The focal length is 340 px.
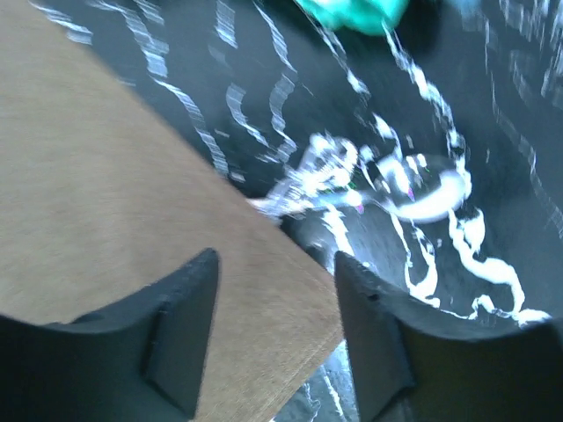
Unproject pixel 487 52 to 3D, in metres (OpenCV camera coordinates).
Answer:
(0.131, -0.104, 0.217)

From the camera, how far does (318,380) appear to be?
20.3 cm

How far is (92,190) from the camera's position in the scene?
21.1 centimetres

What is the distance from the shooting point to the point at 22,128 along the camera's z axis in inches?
8.42

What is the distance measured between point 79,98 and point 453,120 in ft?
0.776

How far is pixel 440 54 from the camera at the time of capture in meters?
0.217

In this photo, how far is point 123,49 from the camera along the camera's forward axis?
0.718ft

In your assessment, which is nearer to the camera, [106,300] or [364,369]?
[364,369]

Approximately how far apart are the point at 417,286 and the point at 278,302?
0.085 metres

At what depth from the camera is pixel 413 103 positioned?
0.215 m

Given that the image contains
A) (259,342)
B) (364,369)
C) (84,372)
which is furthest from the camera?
(259,342)

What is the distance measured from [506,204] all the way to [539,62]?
3.70 inches

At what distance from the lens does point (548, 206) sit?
209mm

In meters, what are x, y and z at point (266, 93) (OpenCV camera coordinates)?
(-0.011, -0.076, 0.216)

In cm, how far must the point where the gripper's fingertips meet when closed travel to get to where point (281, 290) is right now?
6.4

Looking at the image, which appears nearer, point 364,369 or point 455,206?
point 364,369

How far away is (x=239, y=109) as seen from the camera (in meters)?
0.215

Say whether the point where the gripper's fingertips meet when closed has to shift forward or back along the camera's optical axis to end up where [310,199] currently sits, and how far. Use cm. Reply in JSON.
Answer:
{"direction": "forward", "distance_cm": 5.9}

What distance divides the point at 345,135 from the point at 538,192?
0.409ft

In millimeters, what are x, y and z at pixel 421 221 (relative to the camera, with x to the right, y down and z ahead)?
(85, 4, 210)

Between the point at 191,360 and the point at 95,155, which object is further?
the point at 95,155

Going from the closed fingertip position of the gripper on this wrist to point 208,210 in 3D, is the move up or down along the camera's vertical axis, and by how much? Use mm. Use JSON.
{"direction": "up", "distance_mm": 22}

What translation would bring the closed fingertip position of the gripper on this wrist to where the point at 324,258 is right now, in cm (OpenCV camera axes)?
(2.7, 0.7, 5.9)

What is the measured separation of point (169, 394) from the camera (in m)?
0.081

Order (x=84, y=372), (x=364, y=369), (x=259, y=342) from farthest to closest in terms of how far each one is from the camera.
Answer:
(x=259, y=342), (x=364, y=369), (x=84, y=372)

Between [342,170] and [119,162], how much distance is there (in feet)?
0.455

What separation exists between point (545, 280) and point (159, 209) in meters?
0.239
